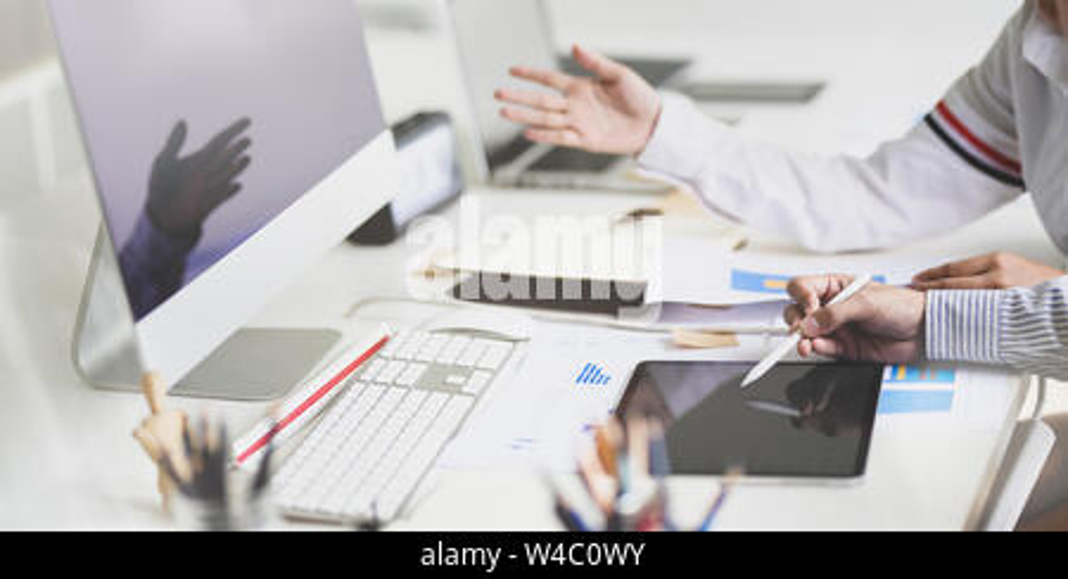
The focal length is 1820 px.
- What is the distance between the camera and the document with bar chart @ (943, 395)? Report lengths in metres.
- Looks like 1.669 m.
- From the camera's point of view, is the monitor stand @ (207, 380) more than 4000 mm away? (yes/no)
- No.
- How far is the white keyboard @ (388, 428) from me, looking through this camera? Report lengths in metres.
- The white keyboard @ (388, 428) sits about 1.604 m away.
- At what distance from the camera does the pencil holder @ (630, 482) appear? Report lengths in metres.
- Its depth is about 1.465 m.
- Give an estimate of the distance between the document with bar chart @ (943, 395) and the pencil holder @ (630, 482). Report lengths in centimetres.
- 36.7 cm
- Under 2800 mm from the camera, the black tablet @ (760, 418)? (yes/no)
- Yes.
